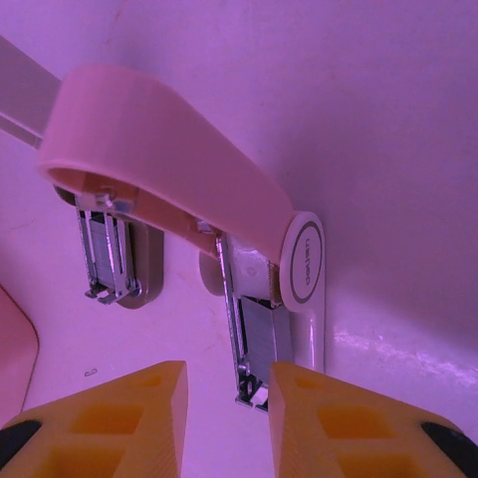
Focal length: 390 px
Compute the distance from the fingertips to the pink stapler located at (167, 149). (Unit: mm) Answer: My estimate: 59mm.
